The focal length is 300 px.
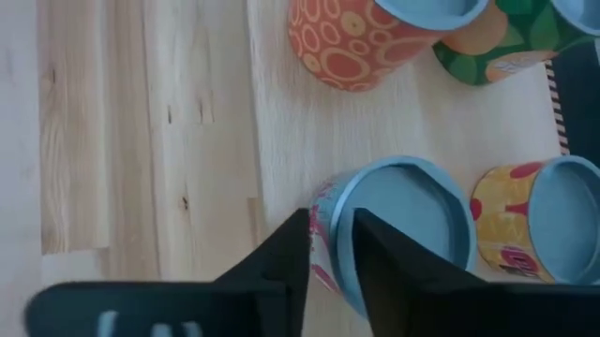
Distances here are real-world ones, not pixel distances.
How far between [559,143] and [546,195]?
0.07 metres

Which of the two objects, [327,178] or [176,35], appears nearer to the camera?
[327,178]

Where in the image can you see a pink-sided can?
(398,220)

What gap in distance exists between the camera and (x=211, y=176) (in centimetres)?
26.9

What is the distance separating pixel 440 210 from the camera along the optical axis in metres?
0.13

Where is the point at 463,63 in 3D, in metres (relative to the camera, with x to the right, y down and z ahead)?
(0.087, -0.059, 0.164)

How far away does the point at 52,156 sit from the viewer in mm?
234

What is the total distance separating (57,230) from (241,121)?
16.7cm

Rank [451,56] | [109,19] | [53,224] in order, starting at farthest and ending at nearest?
[109,19] → [53,224] → [451,56]

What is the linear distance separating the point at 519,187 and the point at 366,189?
3.29 inches

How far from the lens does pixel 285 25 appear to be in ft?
0.48

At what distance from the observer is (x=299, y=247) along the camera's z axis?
0.07m

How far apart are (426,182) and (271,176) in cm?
6.7

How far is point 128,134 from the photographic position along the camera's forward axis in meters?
0.25

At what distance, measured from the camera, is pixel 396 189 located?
12.6 centimetres

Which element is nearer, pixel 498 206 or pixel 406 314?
pixel 406 314

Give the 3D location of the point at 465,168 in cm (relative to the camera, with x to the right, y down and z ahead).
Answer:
(9.1, -0.2, 17.2)

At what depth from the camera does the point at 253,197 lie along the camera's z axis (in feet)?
0.91
